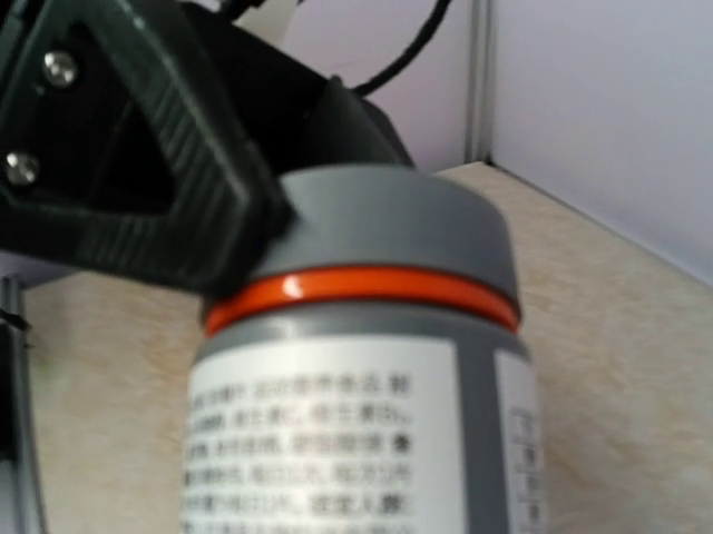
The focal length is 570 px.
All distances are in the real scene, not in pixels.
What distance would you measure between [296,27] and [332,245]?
727 mm

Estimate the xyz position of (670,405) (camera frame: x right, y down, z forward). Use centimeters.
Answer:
(28.2, 12.2, 45.6)

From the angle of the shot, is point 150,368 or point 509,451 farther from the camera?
point 150,368

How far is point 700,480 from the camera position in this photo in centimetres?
38.8

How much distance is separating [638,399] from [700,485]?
0.097 metres

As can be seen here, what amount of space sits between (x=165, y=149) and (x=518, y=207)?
742 millimetres

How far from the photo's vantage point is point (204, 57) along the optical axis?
0.090 metres

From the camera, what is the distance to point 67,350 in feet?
1.807

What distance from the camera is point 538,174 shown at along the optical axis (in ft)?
2.828

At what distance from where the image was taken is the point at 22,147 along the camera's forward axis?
101mm

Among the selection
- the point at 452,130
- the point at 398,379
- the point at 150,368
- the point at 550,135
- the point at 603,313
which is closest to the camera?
the point at 398,379

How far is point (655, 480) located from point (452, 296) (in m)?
0.429

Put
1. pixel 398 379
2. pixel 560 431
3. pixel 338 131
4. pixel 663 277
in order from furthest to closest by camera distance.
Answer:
1. pixel 663 277
2. pixel 560 431
3. pixel 338 131
4. pixel 398 379

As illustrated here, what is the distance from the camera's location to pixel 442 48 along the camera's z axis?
85.0 centimetres

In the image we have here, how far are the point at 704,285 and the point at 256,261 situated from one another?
2.249 feet

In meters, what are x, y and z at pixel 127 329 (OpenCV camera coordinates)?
(-0.237, 0.066, 0.578)

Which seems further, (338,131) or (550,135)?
(550,135)

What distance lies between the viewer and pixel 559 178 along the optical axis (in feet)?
2.701

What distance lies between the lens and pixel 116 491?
40.8 cm

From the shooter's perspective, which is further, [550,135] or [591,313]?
[550,135]

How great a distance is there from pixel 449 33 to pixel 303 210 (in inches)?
34.06

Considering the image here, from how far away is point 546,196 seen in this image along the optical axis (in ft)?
2.639

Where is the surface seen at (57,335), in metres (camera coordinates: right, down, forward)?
(-0.318, 0.074, 0.573)
